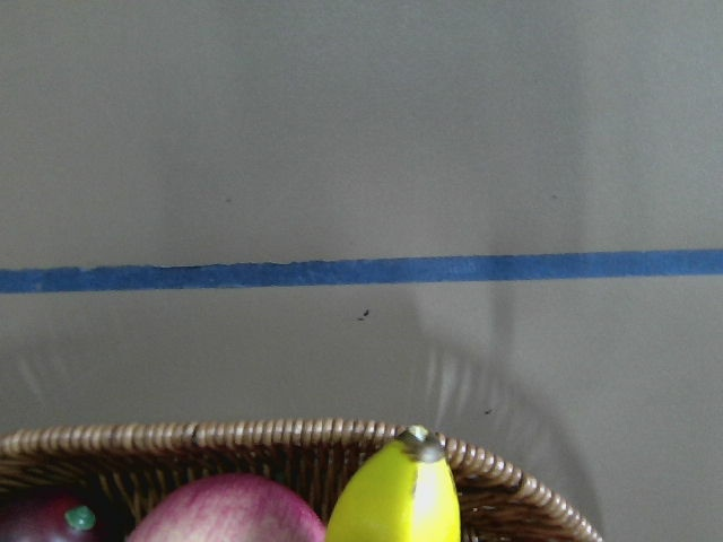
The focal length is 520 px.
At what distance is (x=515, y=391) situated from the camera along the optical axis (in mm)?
212

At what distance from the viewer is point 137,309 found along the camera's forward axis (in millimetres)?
208

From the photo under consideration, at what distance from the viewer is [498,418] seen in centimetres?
21.4

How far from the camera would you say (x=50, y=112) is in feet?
0.64

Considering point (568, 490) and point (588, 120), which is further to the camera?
point (568, 490)

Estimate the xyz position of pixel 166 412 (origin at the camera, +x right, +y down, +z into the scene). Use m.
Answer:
(-0.081, 0.059, 0.215)

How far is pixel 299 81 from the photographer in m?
0.19

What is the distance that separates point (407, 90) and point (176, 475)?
16.7cm

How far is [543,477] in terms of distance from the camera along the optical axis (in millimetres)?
218

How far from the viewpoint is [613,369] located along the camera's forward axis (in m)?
0.21

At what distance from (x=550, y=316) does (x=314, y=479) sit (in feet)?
0.36

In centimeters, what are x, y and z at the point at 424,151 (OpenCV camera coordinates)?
(2.3, -4.4, 19.5)

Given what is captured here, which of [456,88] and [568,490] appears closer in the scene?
[456,88]

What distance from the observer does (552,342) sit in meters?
0.21

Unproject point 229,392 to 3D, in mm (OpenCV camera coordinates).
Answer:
(-54, 50, 213)

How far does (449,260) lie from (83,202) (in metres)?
0.14

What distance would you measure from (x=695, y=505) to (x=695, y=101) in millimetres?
165

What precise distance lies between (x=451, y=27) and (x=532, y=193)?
0.07 m

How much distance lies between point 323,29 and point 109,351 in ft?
0.49

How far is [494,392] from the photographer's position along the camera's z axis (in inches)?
8.34
